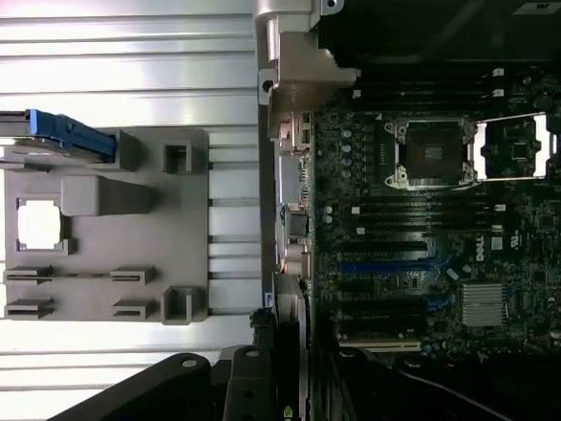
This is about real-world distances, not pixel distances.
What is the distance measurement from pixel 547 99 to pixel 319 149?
240 mm

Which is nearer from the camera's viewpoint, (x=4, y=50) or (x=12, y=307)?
(x=12, y=307)

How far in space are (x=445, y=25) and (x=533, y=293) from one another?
0.287 m

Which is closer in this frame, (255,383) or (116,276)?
(255,383)

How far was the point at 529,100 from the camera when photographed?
0.396 meters

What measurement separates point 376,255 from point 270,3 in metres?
0.258

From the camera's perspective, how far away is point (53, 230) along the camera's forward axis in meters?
0.379

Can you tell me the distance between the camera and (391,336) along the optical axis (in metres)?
0.395

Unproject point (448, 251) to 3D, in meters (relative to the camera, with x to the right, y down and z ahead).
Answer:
(0.176, 0.043, 0.396)

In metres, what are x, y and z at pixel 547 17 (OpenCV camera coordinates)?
(0.210, -0.152, 0.300)

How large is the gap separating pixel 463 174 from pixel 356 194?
0.112 metres

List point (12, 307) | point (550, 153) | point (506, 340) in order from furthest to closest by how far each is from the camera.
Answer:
point (506, 340), point (12, 307), point (550, 153)

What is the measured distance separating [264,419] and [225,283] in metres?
0.341

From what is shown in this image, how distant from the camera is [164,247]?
40.0cm

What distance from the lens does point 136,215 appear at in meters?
0.399

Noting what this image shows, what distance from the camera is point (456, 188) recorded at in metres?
0.393

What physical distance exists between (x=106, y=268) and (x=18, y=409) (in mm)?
194

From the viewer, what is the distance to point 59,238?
1.248ft

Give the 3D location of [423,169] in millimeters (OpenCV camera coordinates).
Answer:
(148, -42, 393)

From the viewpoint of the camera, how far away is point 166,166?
1.198ft

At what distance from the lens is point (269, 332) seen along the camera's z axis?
129 millimetres

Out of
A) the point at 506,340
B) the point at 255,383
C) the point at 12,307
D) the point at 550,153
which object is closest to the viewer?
the point at 255,383
